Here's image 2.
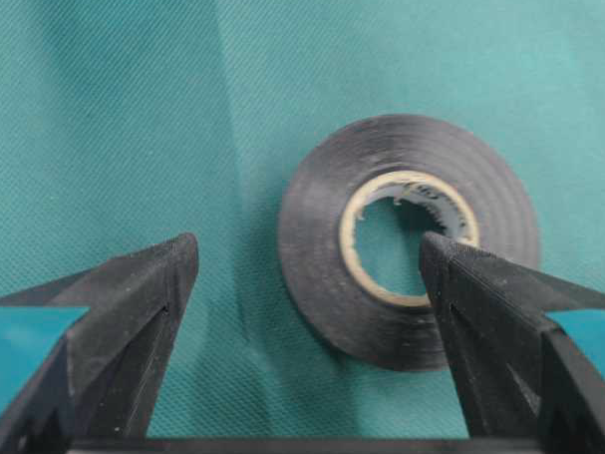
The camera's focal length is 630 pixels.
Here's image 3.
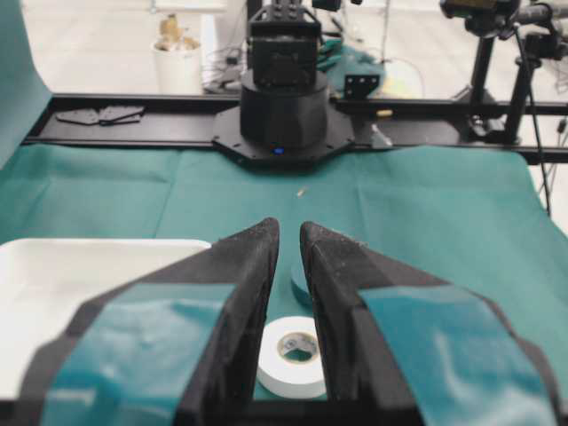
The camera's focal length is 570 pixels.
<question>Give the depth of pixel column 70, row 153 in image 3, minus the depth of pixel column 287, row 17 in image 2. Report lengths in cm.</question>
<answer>58.6</answer>
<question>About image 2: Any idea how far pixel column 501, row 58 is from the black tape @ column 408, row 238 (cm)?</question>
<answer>6.7</answer>
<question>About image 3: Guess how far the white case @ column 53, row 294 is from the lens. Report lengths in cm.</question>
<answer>55.0</answer>
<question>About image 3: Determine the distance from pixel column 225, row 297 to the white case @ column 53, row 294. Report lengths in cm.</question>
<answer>50.1</answer>
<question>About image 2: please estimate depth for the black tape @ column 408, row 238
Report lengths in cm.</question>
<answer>18.6</answer>
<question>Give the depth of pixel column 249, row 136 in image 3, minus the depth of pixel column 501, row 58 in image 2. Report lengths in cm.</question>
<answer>58.5</answer>
